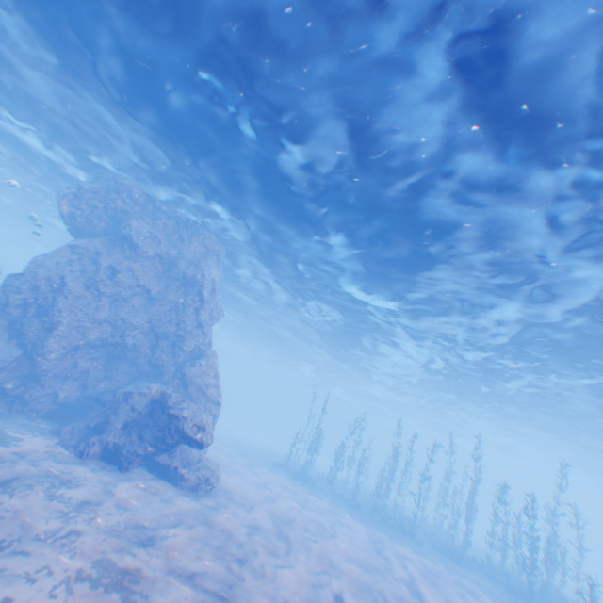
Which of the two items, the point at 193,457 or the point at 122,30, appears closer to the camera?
the point at 122,30

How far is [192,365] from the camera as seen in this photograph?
1639 centimetres

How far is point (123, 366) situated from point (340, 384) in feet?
138

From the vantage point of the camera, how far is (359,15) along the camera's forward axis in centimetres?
708

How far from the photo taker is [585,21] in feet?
19.2

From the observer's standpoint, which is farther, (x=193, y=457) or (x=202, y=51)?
(x=193, y=457)

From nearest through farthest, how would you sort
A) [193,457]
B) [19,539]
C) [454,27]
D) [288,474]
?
[19,539]
[454,27]
[193,457]
[288,474]

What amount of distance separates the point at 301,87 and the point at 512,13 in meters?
5.23

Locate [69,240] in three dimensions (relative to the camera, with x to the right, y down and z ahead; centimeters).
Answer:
(-2763, -723, 3588)

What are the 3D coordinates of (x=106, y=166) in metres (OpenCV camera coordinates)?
(-11.27, -7.83, 17.47)

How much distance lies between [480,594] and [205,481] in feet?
49.3

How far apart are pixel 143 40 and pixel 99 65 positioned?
2.96 m

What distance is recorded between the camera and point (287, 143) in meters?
11.1

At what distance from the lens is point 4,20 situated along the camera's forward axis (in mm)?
11078

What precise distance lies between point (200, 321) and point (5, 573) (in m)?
13.0

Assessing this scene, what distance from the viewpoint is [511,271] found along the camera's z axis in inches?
497

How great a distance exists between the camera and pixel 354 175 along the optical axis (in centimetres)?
1128

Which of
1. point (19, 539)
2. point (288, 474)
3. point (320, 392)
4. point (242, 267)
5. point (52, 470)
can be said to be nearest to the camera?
point (19, 539)

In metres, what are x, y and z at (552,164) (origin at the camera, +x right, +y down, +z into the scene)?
(6.95, -3.79, 8.34)

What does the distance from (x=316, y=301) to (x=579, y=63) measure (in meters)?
18.4

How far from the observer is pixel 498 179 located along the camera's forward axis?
930 centimetres

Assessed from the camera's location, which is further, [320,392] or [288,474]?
[320,392]

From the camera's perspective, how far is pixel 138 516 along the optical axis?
8.59 metres
